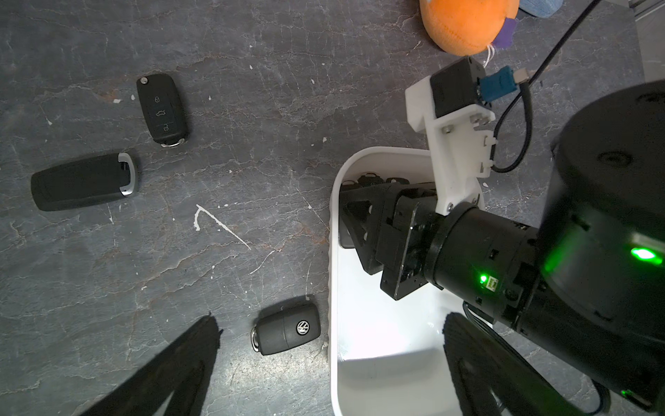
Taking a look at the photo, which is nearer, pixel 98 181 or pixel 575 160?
pixel 575 160

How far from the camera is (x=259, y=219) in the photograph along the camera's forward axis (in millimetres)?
255

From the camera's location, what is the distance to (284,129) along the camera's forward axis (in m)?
0.268

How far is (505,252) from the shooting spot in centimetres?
12.9

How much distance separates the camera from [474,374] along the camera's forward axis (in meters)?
0.082

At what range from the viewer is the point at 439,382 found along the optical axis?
0.842 ft

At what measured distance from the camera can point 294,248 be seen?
0.261 meters

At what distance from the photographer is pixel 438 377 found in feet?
0.865

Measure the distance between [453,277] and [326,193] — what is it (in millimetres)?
161

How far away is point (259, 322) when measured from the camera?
239mm

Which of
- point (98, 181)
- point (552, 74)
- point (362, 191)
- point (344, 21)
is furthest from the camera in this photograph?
point (552, 74)

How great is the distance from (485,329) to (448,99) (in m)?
0.154

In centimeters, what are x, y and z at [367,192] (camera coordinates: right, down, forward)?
(2.7, -1.1, 18.4)

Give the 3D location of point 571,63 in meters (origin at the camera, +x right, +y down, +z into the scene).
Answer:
(0.403, -0.228, 0.388)

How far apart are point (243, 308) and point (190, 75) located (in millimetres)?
240

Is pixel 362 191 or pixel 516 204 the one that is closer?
pixel 362 191

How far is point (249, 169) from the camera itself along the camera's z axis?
256 millimetres

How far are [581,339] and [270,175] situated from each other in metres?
0.253

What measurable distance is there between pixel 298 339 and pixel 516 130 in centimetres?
40.2

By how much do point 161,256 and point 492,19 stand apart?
422mm

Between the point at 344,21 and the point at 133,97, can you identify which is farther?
the point at 344,21

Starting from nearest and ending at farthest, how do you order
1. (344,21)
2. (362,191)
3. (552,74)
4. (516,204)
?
(362,191)
(344,21)
(516,204)
(552,74)

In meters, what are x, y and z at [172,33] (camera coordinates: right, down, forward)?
(-0.175, -0.179, 0.248)
